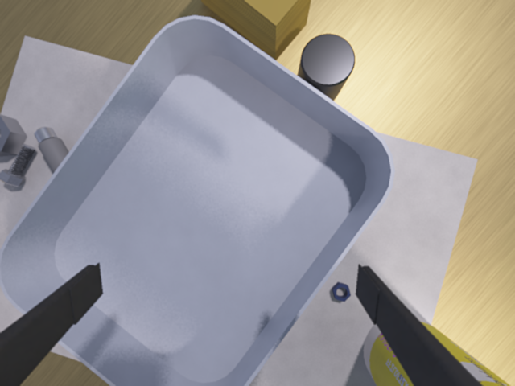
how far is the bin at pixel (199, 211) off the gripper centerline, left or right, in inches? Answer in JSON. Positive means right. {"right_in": -1.4}
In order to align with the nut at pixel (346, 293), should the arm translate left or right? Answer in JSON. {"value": "right"}
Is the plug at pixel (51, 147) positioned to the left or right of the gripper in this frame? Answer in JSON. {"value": "left"}
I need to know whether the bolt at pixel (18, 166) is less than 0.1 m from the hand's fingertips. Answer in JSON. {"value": false}
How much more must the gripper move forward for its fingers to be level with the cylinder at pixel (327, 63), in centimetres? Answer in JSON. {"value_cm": 10.7}
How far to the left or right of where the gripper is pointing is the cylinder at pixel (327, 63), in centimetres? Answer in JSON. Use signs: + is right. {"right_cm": 6.2}
